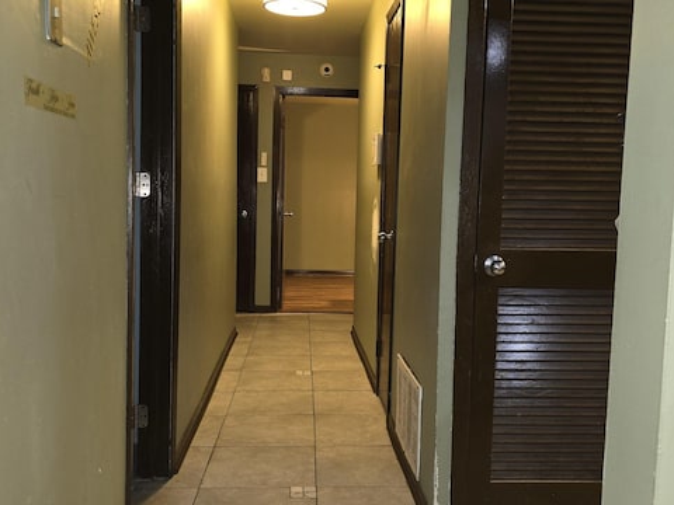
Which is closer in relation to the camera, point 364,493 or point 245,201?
point 364,493

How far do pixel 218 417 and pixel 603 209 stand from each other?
2110mm

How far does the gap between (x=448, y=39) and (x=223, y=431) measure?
205cm

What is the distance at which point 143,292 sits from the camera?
2.54m

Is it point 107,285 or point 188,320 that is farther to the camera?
point 188,320

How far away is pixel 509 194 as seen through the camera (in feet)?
7.02

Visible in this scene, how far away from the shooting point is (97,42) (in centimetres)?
167

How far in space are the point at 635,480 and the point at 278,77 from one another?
545 centimetres

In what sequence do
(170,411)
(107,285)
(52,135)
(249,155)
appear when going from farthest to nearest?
1. (249,155)
2. (170,411)
3. (107,285)
4. (52,135)

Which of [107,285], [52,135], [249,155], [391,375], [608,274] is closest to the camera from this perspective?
[52,135]

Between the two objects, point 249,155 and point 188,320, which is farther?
point 249,155

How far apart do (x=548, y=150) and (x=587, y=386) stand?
801mm

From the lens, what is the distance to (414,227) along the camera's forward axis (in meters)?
2.63

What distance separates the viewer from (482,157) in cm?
210

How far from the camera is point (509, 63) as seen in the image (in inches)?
81.8

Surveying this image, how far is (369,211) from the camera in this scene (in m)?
4.29

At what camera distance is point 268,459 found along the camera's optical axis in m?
2.83

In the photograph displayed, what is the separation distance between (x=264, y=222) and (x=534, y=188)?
4.20m

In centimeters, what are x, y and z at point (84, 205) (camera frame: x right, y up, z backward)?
(-60, 11, -159)

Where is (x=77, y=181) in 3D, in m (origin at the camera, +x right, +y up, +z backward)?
(-0.59, 0.16, -1.54)

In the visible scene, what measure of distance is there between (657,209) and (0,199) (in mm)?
1039

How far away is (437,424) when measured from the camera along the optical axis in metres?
2.19

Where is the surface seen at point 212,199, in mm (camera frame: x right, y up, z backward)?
(-703, 298, -3806)
